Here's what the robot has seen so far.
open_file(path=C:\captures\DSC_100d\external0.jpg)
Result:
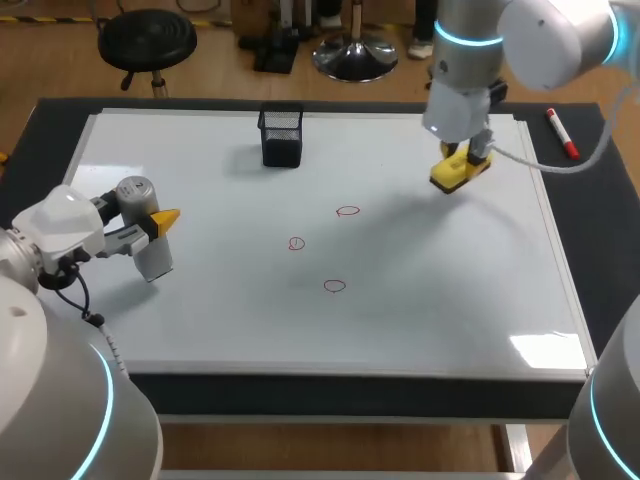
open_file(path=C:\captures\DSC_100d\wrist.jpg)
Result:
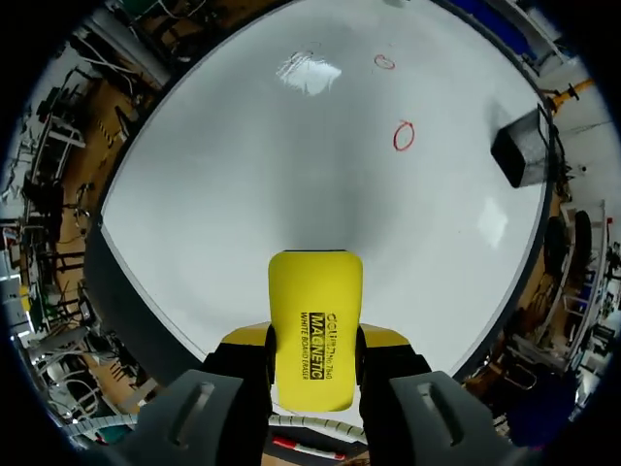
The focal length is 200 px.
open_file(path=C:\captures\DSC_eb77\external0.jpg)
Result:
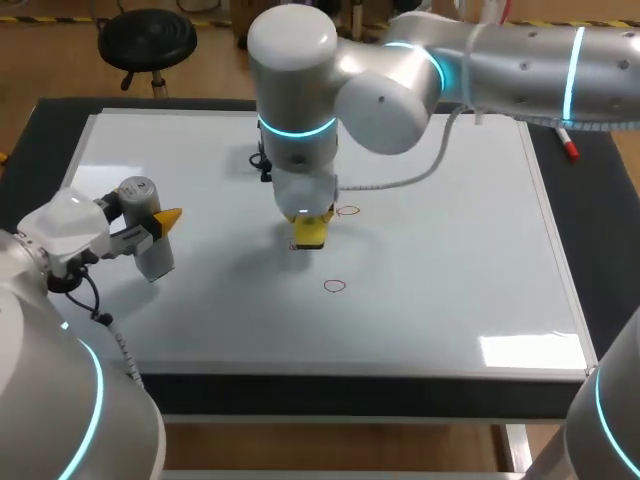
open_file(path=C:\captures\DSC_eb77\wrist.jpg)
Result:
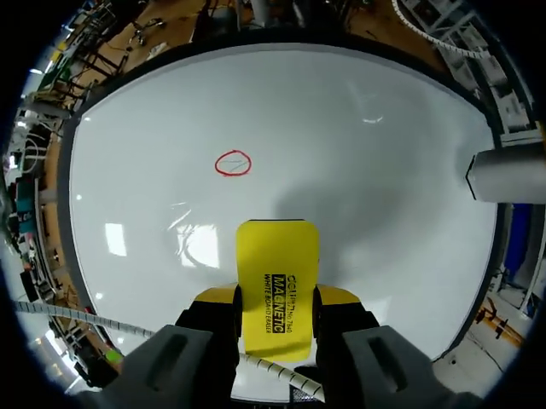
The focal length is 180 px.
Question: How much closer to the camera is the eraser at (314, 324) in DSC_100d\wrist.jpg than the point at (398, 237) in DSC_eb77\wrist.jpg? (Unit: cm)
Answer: 6.7 centimeters

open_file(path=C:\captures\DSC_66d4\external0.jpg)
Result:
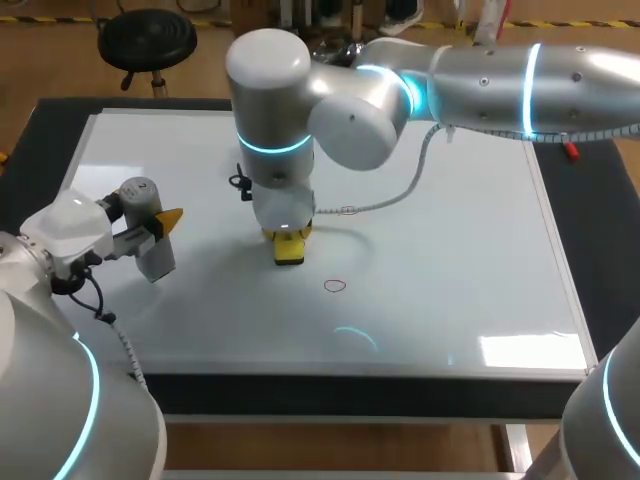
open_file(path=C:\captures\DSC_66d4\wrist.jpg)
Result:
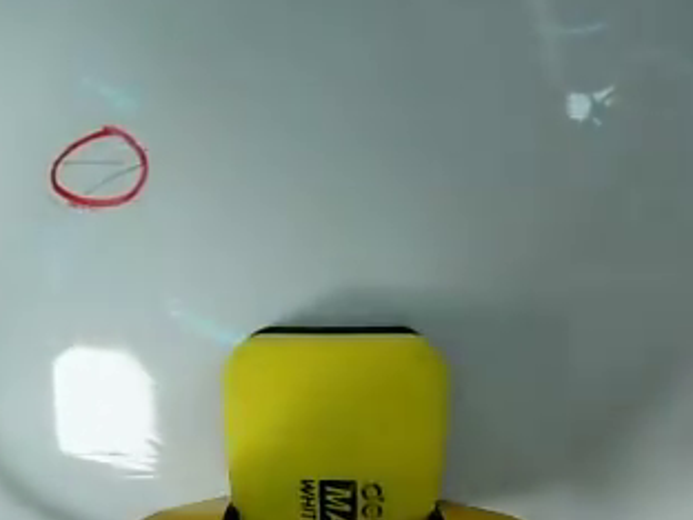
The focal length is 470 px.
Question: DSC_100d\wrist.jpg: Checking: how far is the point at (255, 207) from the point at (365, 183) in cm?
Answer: ~11.0 centimeters

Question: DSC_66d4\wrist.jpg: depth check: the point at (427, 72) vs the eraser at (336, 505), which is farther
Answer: The point at (427, 72)

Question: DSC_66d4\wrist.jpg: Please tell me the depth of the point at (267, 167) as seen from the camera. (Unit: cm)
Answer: ~12.7 centimeters

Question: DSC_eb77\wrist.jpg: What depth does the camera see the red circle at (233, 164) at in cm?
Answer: ~16.1 centimeters

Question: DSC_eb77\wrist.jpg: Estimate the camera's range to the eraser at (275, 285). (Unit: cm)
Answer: ~9.5 centimeters

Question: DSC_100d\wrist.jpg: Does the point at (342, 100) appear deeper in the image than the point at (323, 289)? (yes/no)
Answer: Yes

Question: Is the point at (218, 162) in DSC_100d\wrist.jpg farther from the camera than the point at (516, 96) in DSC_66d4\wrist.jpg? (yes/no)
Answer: Yes

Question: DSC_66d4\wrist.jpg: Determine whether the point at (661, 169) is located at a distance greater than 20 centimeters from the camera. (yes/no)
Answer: No

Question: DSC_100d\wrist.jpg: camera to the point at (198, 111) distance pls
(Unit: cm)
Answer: ~19.2 centimeters

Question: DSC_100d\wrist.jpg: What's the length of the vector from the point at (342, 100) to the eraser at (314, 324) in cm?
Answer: ~21.8 centimeters

